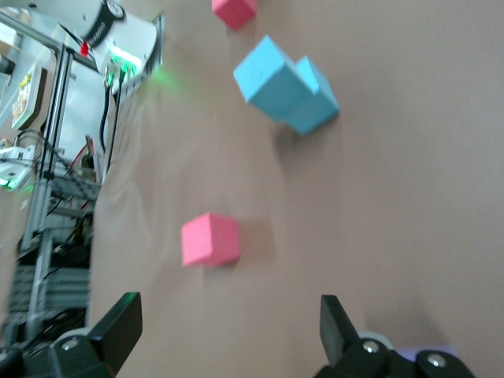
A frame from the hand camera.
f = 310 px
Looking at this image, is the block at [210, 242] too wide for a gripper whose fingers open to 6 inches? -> No.
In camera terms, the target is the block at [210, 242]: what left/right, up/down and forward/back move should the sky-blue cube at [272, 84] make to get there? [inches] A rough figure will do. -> 3 inches left, then 7 inches down, then 3 inches forward.
